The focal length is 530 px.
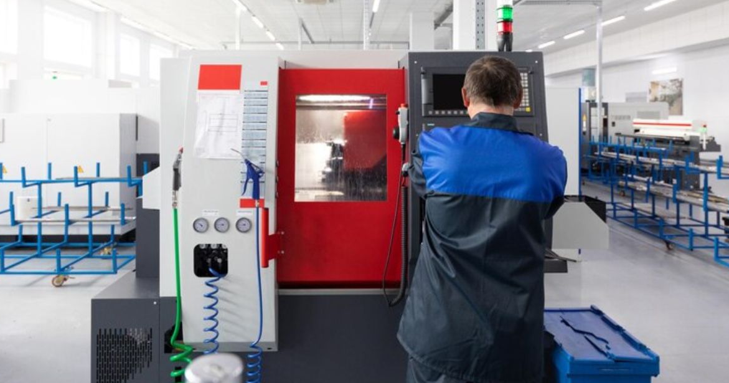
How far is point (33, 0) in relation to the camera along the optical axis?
9.28m

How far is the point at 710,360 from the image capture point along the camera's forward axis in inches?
129

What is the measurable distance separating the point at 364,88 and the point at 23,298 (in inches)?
157

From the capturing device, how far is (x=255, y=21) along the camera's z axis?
11.9 m

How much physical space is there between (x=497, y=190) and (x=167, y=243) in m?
1.31

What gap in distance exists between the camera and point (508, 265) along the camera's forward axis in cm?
145

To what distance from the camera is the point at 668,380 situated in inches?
118

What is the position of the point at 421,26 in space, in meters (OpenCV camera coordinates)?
(0.30, -0.85, 2.74)

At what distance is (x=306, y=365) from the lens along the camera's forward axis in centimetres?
219

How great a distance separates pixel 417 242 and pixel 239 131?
0.76 m

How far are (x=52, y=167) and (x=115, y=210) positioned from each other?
3.26 feet

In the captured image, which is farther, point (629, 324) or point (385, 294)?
point (629, 324)

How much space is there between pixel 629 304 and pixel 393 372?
294cm

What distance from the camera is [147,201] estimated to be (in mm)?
2143

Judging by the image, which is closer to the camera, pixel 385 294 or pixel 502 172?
pixel 502 172

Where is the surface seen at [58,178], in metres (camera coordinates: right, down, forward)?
(-3.33, -0.14, 5.78)

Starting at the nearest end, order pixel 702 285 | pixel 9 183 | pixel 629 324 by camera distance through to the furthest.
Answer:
pixel 629 324 → pixel 702 285 → pixel 9 183

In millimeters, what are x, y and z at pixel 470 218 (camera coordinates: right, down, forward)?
(289, 75, 1451)

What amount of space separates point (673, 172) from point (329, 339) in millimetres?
8087

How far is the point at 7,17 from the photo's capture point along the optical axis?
8.91 meters

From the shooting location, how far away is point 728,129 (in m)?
12.0

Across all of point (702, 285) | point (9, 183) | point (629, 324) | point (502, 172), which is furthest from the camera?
point (9, 183)

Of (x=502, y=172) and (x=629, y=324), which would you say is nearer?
(x=502, y=172)
